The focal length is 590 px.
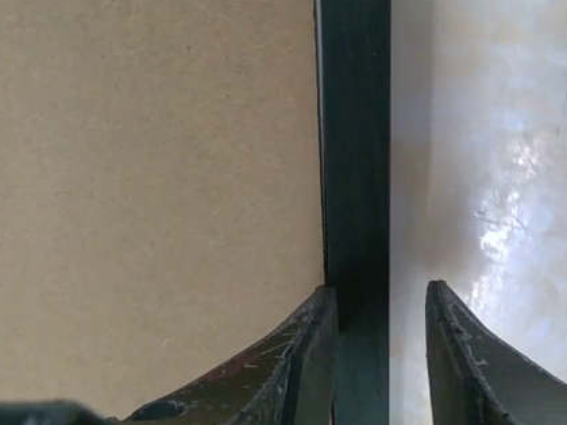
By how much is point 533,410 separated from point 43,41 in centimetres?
14.1

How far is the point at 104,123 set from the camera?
16.0 centimetres

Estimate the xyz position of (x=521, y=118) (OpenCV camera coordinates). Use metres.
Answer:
(0.058, -0.023, 0.136)

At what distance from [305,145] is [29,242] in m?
0.084

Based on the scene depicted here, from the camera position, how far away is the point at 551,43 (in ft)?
0.421

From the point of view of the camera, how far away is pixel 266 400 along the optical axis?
0.078m

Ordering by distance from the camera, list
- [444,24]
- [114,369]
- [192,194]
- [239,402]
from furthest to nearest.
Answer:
[114,369] > [192,194] > [444,24] > [239,402]

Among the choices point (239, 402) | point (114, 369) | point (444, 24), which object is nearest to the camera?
point (239, 402)

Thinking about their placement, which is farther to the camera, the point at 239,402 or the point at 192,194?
the point at 192,194

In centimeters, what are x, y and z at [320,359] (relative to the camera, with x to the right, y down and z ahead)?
(0.7, 2.8, 11.1)

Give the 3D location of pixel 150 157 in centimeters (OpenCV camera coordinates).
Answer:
(-3.4, -1.4, 16.1)

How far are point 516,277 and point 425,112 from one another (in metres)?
0.052

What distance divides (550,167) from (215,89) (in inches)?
3.40

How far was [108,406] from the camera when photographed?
19.2 centimetres

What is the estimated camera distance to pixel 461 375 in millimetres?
84

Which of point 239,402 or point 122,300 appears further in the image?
point 122,300

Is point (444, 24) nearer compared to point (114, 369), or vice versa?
point (444, 24)

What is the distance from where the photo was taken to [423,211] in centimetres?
14.9

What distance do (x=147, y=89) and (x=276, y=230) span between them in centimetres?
4.8

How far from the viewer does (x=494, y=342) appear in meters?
0.096

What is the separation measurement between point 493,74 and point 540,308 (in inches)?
2.60

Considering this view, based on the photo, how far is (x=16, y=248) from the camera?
0.179 meters

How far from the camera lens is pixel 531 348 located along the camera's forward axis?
0.515ft
